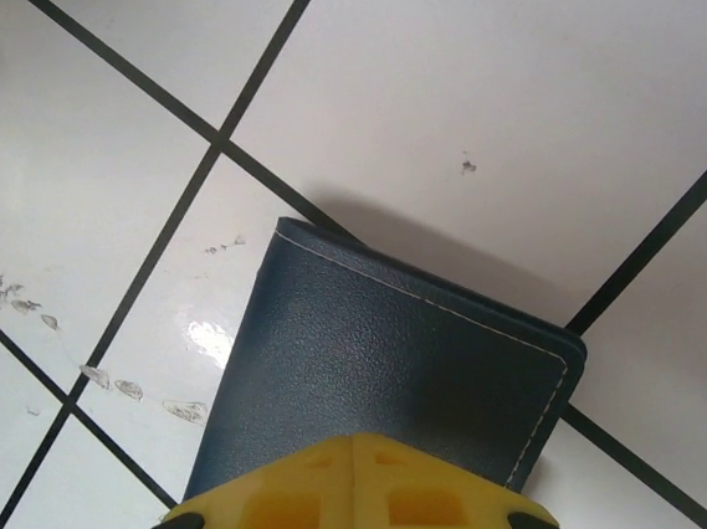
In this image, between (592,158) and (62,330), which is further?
(62,330)

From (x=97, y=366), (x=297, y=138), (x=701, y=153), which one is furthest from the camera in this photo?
(x=97, y=366)

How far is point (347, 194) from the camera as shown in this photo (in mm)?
124

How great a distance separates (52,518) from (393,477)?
0.154 m

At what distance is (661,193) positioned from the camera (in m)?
0.105

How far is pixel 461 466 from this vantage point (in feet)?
0.342

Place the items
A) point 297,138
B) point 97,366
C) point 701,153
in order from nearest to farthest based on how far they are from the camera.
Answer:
point 701,153
point 297,138
point 97,366

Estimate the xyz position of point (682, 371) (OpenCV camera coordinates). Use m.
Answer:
(0.071, 0.023, 0.106)

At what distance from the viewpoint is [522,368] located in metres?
0.100

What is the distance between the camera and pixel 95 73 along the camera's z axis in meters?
0.142

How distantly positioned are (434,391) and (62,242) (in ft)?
0.403

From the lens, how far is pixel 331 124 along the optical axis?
124 millimetres

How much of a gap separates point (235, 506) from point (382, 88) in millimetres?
95

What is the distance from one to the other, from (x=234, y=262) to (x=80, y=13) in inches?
3.41

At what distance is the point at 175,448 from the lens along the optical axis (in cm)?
14.6

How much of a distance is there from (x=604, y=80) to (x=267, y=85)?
0.258ft

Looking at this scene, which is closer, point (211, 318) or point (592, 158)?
point (592, 158)

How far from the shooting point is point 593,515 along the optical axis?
0.372ft

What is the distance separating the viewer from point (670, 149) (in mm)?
104

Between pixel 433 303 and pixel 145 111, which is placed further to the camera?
pixel 145 111

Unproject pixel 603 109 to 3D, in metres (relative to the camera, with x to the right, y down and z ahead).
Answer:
(0.053, -0.033, 0.106)

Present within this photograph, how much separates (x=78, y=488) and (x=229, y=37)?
0.150m

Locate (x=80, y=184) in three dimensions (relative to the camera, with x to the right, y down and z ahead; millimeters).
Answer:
(-83, -24, 147)
